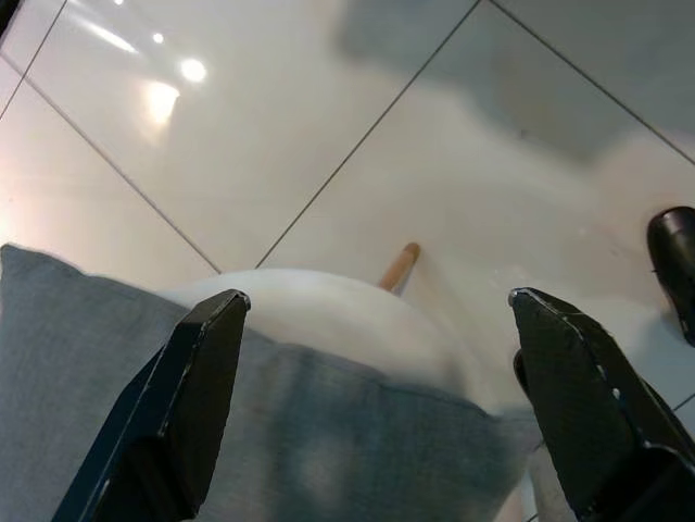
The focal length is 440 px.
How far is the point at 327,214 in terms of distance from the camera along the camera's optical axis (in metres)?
0.725

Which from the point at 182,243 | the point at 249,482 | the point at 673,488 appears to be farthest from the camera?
the point at 182,243

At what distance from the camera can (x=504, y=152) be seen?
63.6 cm

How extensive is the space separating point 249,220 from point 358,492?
0.637m

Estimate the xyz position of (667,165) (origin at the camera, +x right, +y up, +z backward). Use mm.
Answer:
(420, 123, -583)

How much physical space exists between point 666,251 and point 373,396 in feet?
1.794

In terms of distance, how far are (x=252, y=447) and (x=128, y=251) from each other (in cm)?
78.2

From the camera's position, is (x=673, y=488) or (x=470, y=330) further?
(x=470, y=330)

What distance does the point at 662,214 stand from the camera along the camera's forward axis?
58.6 centimetres

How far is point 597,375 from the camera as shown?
0.076 metres

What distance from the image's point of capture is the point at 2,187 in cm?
97.9

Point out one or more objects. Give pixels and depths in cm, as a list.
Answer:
- grey cushion (293, 446): 20.5 cm

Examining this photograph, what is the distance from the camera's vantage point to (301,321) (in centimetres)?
27.9

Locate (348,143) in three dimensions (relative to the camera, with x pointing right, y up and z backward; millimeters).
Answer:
(-5, 185, -706)

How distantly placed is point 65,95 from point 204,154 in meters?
0.376

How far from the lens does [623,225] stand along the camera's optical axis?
1.973 feet

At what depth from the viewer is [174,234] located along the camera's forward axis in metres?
0.839

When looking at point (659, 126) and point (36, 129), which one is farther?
point (36, 129)
